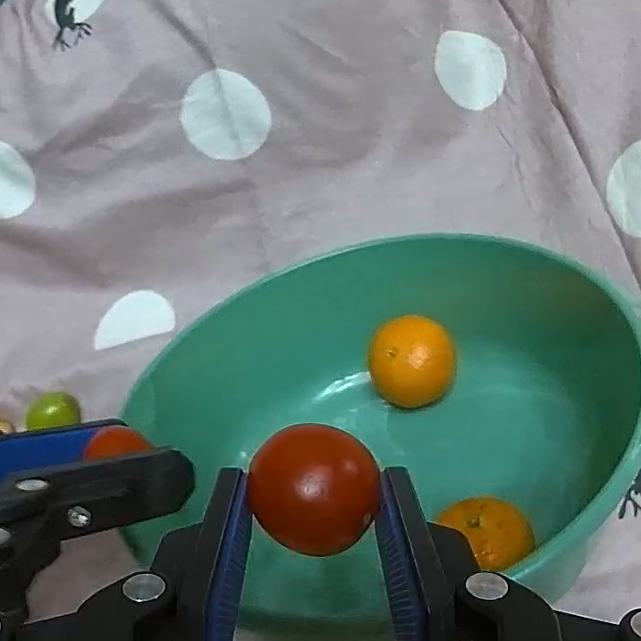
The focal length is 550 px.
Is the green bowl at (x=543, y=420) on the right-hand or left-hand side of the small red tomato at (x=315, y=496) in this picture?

right

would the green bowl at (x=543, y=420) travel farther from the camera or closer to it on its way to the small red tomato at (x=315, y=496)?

closer

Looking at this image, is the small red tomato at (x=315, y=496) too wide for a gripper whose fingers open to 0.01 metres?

yes

